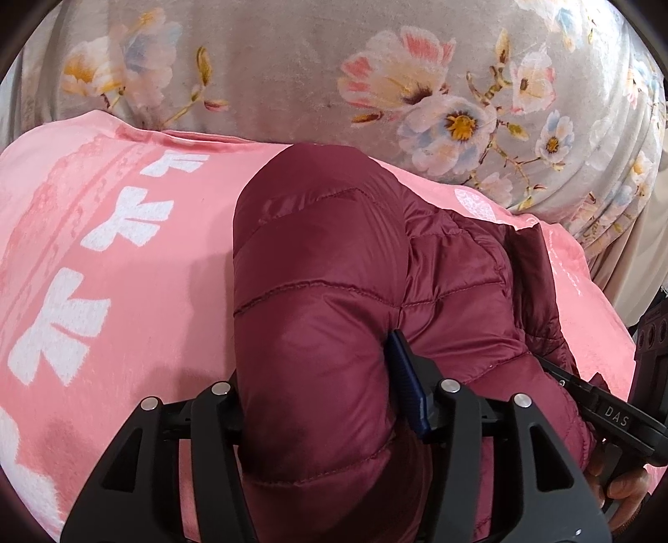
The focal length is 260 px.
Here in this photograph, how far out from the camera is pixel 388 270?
0.390 feet

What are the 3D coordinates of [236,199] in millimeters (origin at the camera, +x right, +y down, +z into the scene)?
(-115, -85, 280)

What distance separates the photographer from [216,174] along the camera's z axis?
305 mm

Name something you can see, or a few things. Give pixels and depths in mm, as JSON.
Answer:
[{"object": "pink blanket", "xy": [125, 259], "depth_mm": 178}, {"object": "maroon quilted puffer jacket", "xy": [326, 301], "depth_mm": 88}, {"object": "grey floral cover", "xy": [292, 71], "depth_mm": 293}]

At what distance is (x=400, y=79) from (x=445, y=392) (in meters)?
0.43

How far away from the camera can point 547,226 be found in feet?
1.76

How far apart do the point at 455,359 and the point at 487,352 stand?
0.077ft

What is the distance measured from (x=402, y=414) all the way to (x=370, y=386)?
2.0 cm

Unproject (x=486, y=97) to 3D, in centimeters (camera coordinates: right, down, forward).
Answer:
(28.8, -32.7, 33.5)

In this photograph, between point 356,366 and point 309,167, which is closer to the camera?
point 356,366

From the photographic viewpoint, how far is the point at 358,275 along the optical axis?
102mm

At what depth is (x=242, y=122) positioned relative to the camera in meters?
0.36

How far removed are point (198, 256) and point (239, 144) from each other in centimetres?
26.5

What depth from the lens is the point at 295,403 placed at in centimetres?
6.7

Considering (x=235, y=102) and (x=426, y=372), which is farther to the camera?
(x=235, y=102)

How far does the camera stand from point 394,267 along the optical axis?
4.86 inches

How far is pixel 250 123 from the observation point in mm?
364

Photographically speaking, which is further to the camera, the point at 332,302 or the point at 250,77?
the point at 250,77
